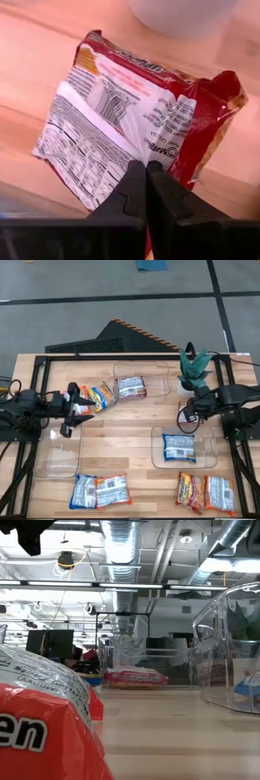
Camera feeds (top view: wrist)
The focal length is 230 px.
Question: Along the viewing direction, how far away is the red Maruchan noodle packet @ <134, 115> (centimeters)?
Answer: Around 11 cm

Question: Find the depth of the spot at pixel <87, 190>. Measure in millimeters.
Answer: Around 127 mm

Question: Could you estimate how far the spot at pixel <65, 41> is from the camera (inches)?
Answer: Around 8 in

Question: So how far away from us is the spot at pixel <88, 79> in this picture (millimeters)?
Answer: Around 130 mm

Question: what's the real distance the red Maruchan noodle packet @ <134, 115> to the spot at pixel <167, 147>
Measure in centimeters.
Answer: Around 2 cm

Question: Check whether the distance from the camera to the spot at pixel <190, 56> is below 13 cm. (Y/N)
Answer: N

